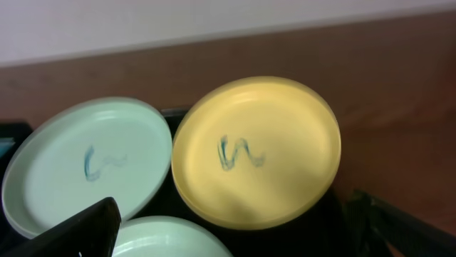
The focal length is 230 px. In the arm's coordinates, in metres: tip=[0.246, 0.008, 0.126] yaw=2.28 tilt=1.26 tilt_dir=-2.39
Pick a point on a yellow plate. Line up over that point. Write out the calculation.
Yellow plate: pixel (257, 149)
Going straight down, the gripper lands: below the image
Offset right in the image: about 0.021 m
Offset up in the image: about 0.132 m
Image right, in the arm's axes = (cos(yaw), sin(yaw)) = (cos(2.28), sin(2.28)) = (-0.651, 0.759)
Image up, in the arm's axes = (-sin(yaw), cos(yaw)) = (-0.759, -0.651)
Move = offset right * image right + offset up * image up = 0.021 * (-0.651, 0.759) + 0.132 * (-0.759, -0.651) = (-0.114, -0.070) m
Goal = tip + move = (0.246, 0.008) + (-0.114, -0.070) = (0.132, -0.062) m
Distance to move = sqrt((-0.114)^2 + (-0.070)^2) = 0.134 m
Lined up already (within 0.02 m)? 0.134 >= 0.02, so no
